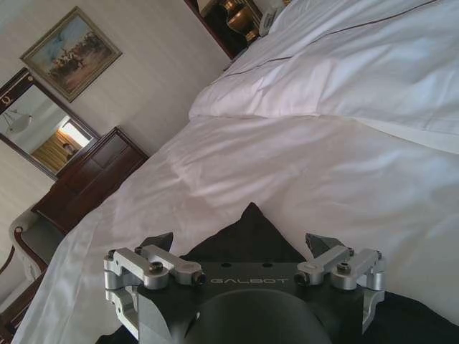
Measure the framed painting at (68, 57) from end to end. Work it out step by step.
Real size ≈ 80.0 cm
Opposite edges: (45, 80), (98, 29)
Apparent size = √((98 - 45)² + (80 - 29)²) = 74 px
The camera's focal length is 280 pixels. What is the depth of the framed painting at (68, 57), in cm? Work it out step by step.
Depth = focal length · real size / apparent size = 280 · 80.0 / 74 = 302.7 cm
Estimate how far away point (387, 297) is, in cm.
20.1
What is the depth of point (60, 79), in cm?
303.4
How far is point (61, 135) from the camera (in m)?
3.11
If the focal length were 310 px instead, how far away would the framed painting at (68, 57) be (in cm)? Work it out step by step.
Depth = focal length · real size / apparent size = 310 · 80.0 / 74 = 335.1 cm
